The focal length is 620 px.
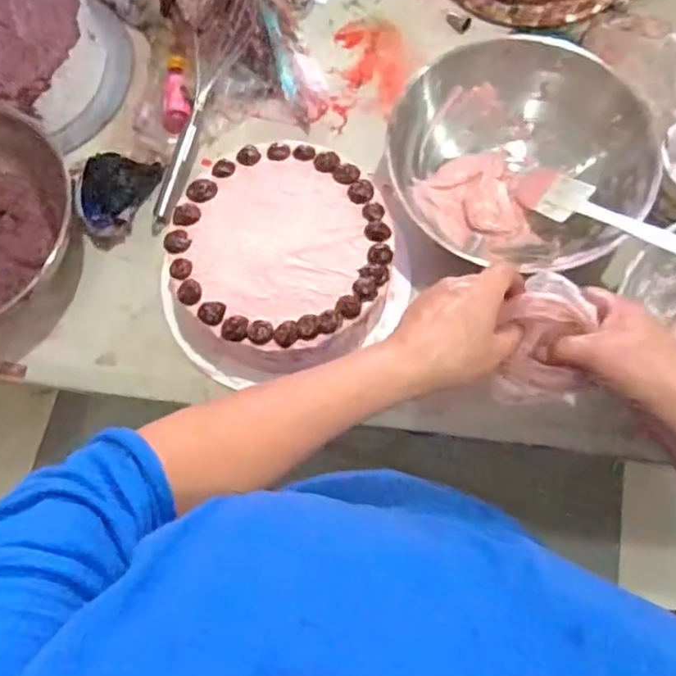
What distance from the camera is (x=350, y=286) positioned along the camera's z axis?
1.739 feet

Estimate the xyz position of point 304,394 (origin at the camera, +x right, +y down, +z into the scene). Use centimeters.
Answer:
(-2.0, 3.3, 36.7)

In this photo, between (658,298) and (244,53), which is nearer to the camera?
(658,298)

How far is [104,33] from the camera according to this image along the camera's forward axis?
0.695m

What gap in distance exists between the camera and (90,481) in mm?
297

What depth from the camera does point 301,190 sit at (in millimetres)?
560

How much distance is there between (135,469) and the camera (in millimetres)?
306

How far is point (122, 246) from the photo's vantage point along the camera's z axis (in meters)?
0.630

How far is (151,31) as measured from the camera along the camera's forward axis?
2.292 ft

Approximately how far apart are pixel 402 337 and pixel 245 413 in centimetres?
11.5

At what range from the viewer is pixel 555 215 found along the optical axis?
594 mm

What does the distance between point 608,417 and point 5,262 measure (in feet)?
1.952

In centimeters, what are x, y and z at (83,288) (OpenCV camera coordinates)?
(-25.9, -5.2, 62.5)

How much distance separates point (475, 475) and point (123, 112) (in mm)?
536

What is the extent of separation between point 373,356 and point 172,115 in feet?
1.364

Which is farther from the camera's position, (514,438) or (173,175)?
(173,175)

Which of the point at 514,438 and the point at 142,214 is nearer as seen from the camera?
the point at 514,438

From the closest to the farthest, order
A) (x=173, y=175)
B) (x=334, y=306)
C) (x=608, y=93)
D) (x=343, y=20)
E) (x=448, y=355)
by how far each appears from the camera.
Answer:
(x=448, y=355)
(x=334, y=306)
(x=608, y=93)
(x=173, y=175)
(x=343, y=20)

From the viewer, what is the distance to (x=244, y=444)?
1.121 feet

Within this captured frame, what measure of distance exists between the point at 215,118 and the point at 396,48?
22.2 centimetres

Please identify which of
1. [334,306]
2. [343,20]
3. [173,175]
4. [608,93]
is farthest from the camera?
[343,20]

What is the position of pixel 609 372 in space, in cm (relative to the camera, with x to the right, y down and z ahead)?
(17.1, 2.1, 39.2)

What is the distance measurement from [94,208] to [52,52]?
0.165 meters
